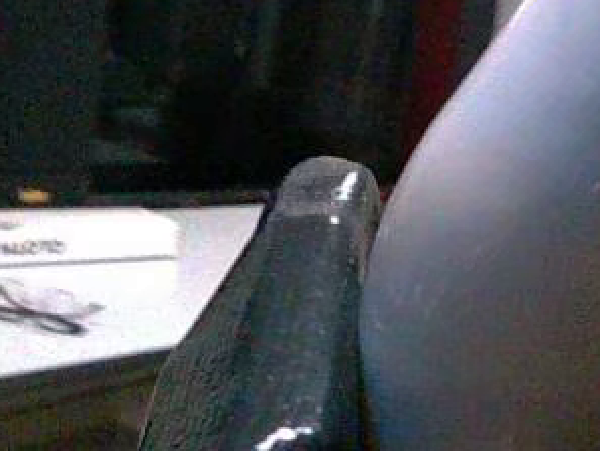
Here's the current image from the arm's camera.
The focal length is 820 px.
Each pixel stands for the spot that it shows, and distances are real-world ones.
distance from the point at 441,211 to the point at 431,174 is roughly 3 millimeters
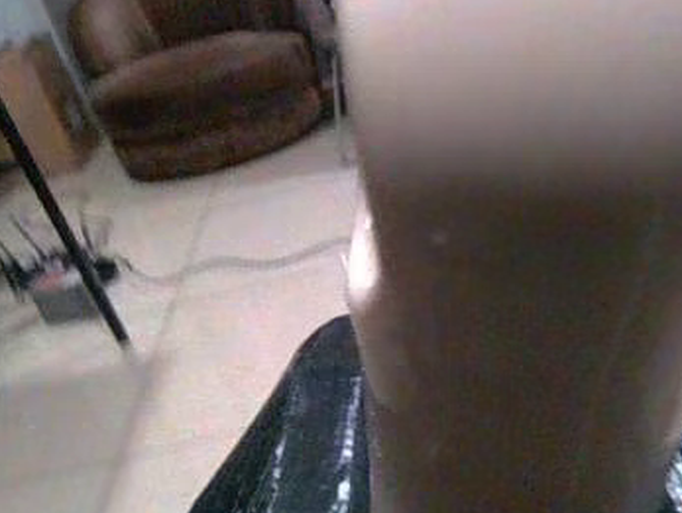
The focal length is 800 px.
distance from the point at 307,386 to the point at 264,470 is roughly 8 millimeters
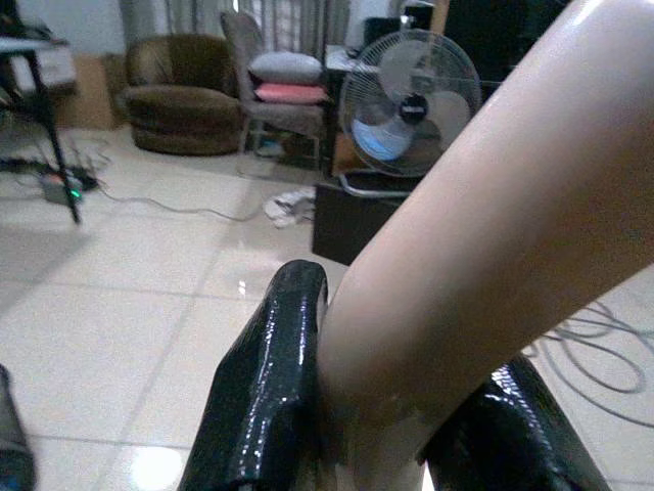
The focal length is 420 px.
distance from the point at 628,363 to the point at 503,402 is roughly 1372 millimeters
